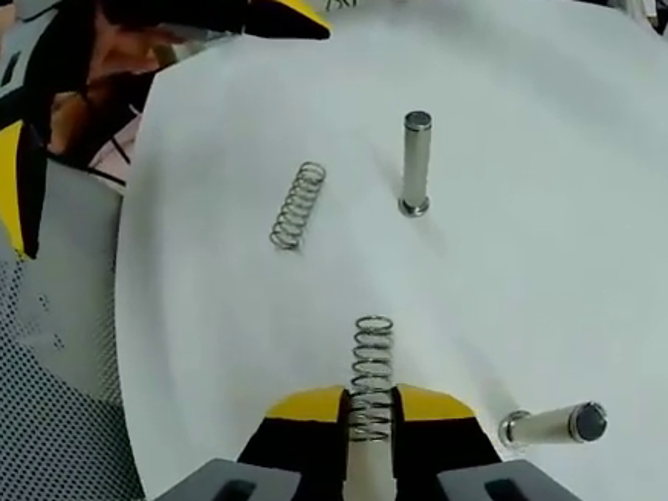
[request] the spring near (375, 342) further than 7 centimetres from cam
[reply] Yes
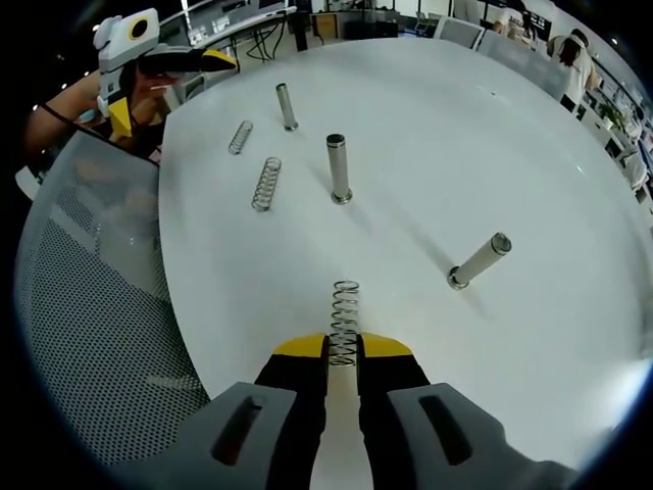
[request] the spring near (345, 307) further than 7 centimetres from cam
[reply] Yes
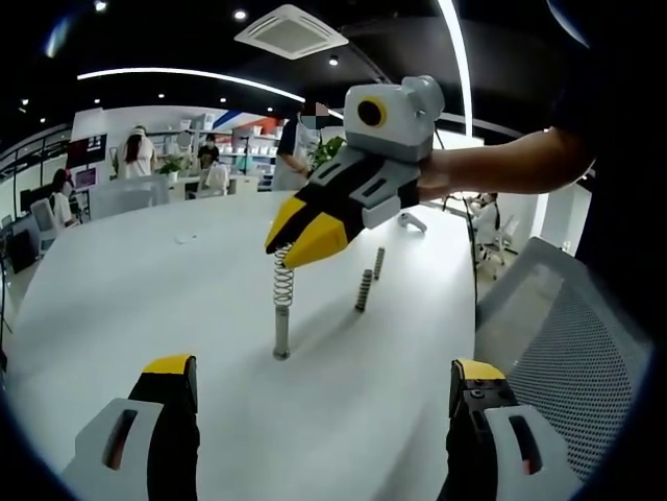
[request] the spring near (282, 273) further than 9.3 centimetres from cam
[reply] Yes
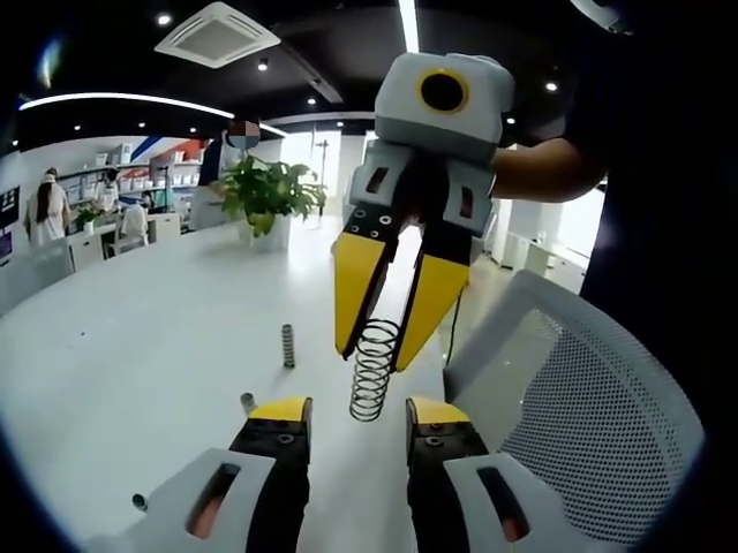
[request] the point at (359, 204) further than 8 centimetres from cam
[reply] Yes
